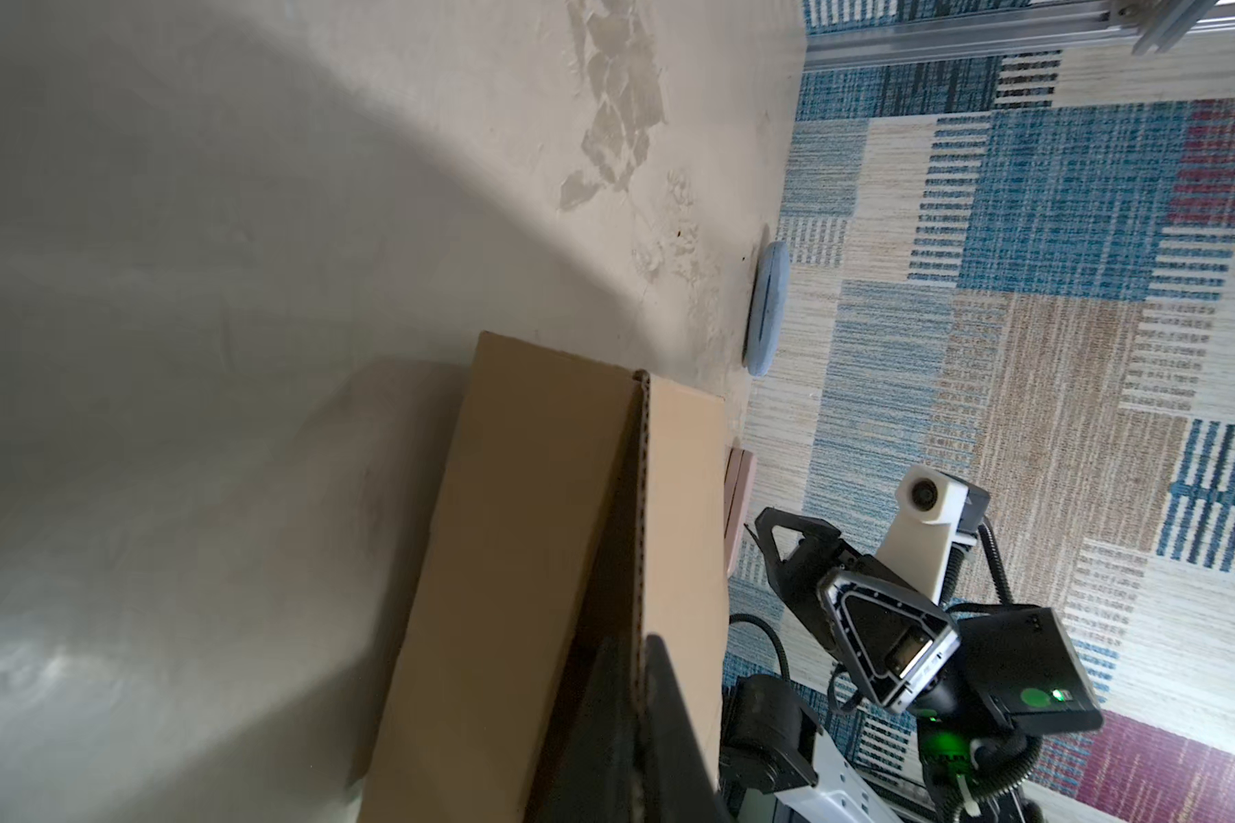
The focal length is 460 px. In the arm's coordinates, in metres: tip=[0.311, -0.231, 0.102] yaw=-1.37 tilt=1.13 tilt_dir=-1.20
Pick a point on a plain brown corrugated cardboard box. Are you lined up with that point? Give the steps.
Plain brown corrugated cardboard box: at (578, 509)
Going straight down, the gripper lands at: (340, 547)
Offset right in the picture ≈ 0.018 m
Offset up in the picture ≈ 0.019 m
Picture right, in the arm's axes = (cos(yaw), sin(yaw)) = (cos(-1.37), sin(-1.37)) = (0.199, -0.980)
Picture up, in the arm's axes = (-sin(yaw), cos(yaw)) = (0.980, 0.199)
Move = offset right · picture right + offset up · picture up = 0.018 · (0.199, -0.980) + 0.019 · (0.980, 0.199) = (0.022, -0.014) m
Goal = tip + move = (0.311, -0.231) + (0.022, -0.014) = (0.333, -0.245) m
Distance to move = √(0.022² + (-0.014)²) = 0.026 m
Lined up (within 0.02 m)? 0.026 ≥ 0.02, so no
